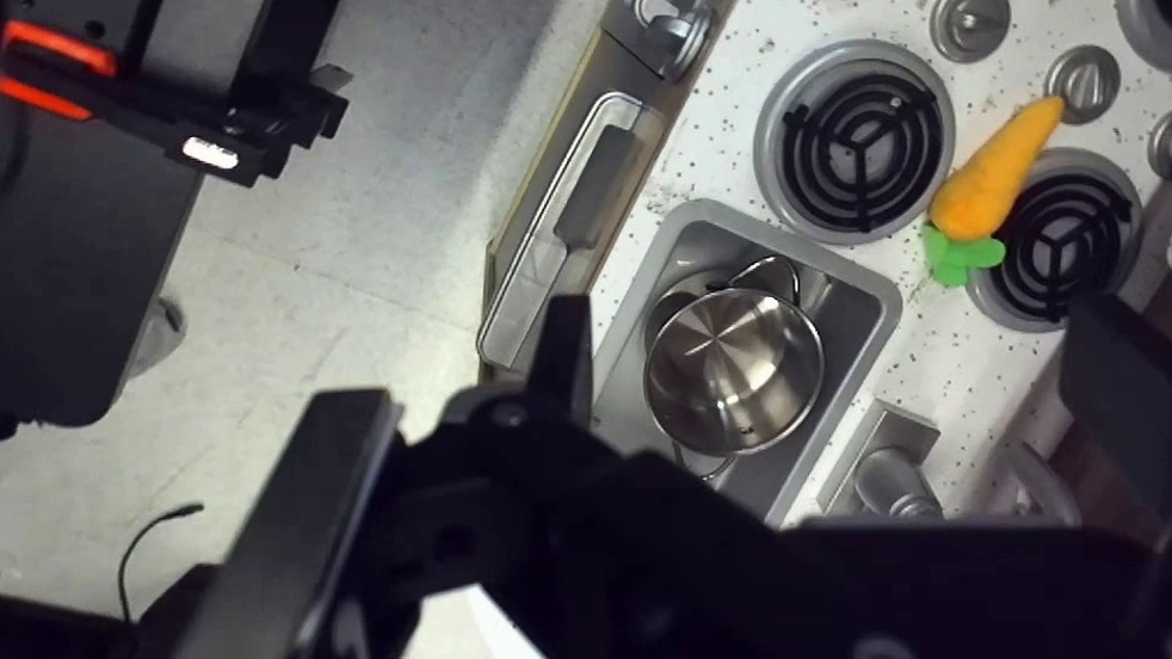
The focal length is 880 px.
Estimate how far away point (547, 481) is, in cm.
9.6
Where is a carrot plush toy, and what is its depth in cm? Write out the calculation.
Location: (975, 197)
Endpoints: (944, 285), (1015, 115)
Size in pixels = √((1015 - 944)² + (285 - 115)²) = 184 px
Real size ≈ 12.3 cm
Depth = focal length · real size / size in pixels = 880 · 12.3 / 184 = 58.8 cm
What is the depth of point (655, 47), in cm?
66.5
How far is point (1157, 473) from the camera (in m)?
0.124
